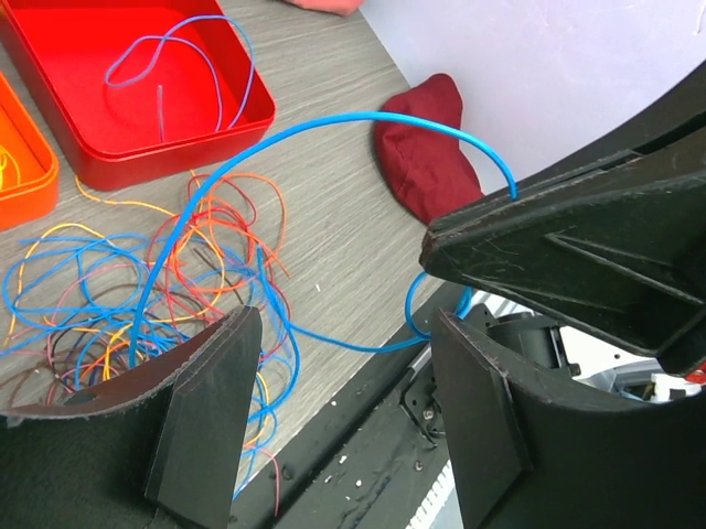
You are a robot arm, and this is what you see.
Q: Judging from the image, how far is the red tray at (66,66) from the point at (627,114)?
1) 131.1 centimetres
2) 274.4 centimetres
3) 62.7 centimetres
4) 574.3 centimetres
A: 3
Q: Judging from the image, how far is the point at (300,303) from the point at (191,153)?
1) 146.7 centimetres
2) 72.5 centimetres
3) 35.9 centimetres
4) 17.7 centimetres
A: 4
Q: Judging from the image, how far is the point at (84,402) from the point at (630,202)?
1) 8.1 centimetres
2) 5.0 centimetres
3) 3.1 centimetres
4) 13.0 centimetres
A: 4
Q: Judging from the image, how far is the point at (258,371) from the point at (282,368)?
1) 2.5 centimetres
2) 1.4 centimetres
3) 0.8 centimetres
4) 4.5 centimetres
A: 1
